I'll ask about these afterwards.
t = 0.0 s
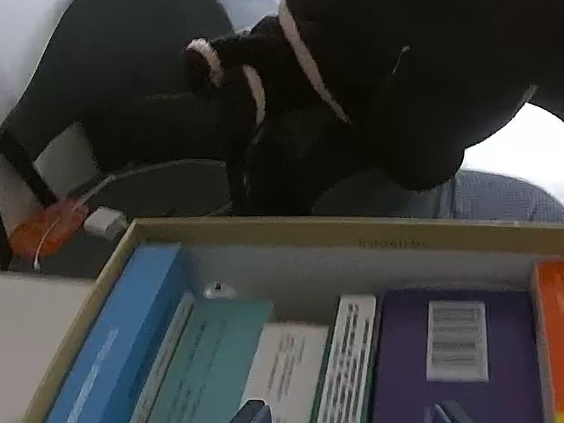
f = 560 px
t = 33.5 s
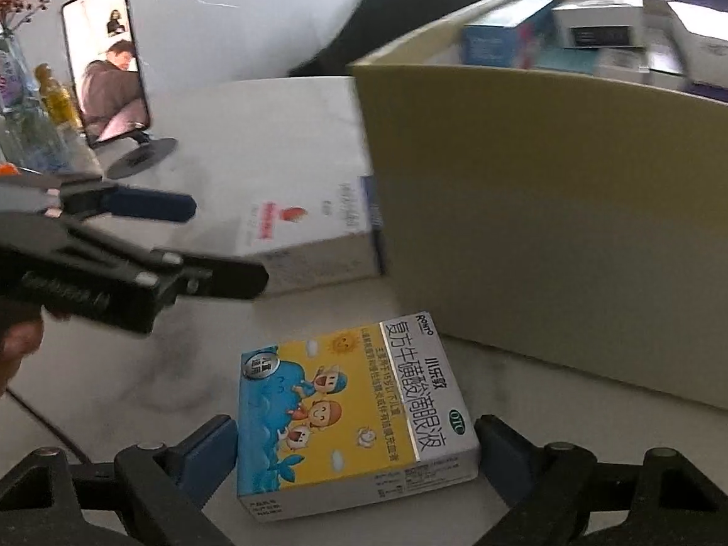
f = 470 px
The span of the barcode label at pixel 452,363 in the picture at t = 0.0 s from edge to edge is 0.9 in.
